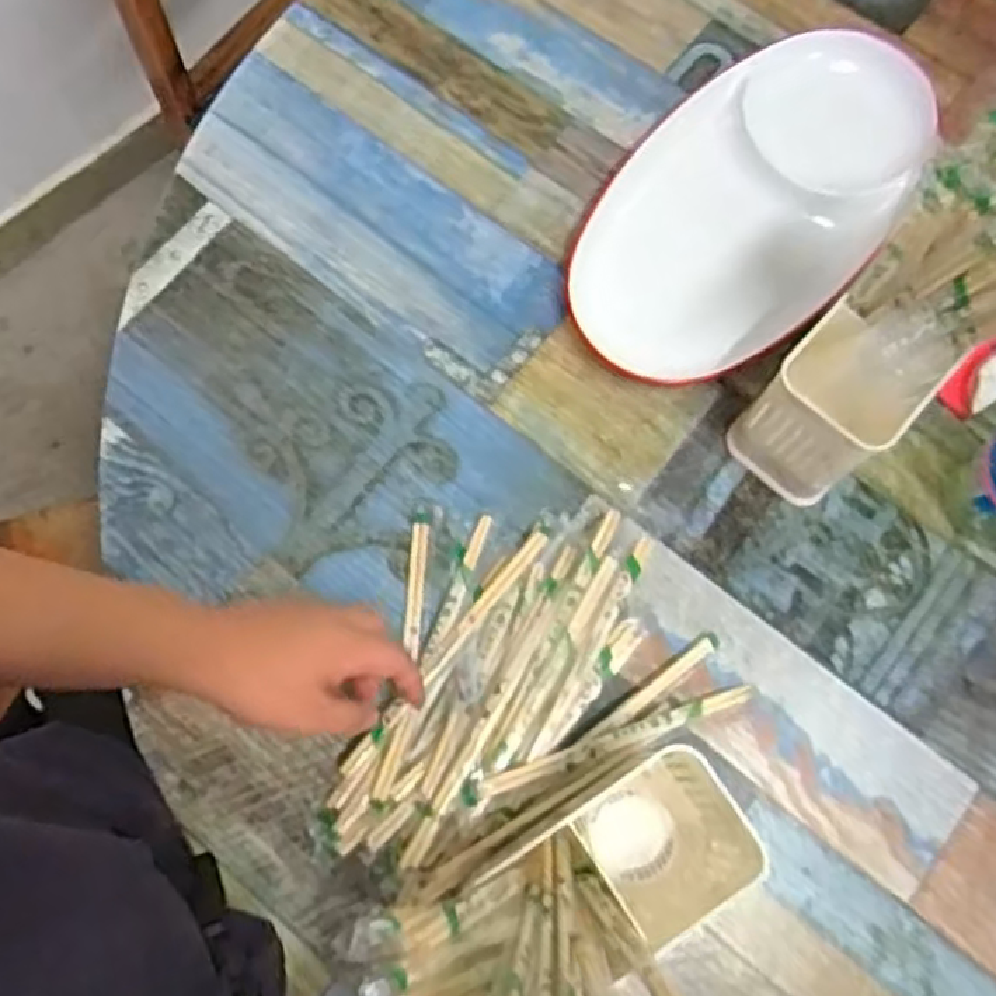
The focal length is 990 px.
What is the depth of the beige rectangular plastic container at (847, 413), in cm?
62.2
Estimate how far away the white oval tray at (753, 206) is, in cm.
70.8
